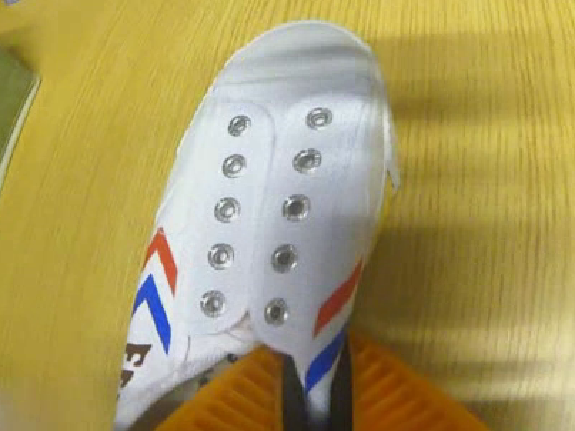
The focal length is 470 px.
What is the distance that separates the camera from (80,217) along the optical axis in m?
0.248

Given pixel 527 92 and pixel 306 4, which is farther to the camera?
pixel 306 4

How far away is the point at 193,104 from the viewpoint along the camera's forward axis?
0.247m

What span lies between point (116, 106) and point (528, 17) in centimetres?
24.6

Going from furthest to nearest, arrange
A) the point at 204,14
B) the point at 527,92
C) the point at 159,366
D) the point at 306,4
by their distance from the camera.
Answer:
the point at 204,14, the point at 306,4, the point at 527,92, the point at 159,366

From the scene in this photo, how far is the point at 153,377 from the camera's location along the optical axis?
5.54 inches

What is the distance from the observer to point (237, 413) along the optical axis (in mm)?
108

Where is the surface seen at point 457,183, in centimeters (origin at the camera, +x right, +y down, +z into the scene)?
(7.0, -1.4, 18.4)

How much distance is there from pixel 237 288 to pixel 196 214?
1.29 inches

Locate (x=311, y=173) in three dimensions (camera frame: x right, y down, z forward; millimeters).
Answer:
(8, -15, 149)

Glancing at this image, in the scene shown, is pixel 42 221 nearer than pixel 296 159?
No

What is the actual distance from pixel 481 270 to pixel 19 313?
0.817 ft

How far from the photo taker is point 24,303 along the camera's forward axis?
0.243 m

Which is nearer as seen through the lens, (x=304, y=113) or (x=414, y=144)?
(x=304, y=113)

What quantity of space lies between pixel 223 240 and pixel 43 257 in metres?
0.157

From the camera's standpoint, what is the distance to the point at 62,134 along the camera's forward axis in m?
0.280

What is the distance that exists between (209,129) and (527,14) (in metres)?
0.175

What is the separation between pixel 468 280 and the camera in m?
0.170

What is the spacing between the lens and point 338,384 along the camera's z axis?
124 mm

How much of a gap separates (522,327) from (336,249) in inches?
3.28

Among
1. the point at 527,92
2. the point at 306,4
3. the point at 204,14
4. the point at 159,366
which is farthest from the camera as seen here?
the point at 204,14

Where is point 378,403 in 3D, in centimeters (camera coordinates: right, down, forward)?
(2.2, 5.6, 11.1)

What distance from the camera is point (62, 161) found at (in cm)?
27.0
